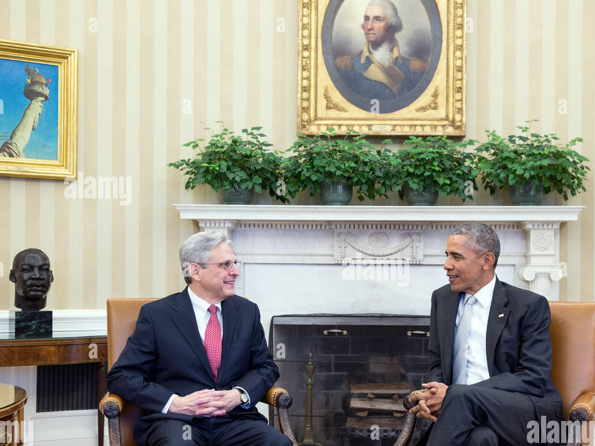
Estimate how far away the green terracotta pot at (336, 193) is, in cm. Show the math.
Opposite edges: (320, 193), (352, 193)
True size ≈ 23.5 cm
Apparent size = 352 - 320 = 32 px
Focal length ≈ 650 px
Depth = focal length × true size / apparent size = 650 × 23.5 / 32 = 477.3 cm
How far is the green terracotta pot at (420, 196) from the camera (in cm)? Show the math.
Opposite edges: (403, 195), (437, 199)
True size ≈ 24.7 cm
Apparent size = √((437 - 403)² + (199 - 195)²) = 34 px
Depth = focal length × true size / apparent size = 650 × 24.7 / 34 = 472.2 cm
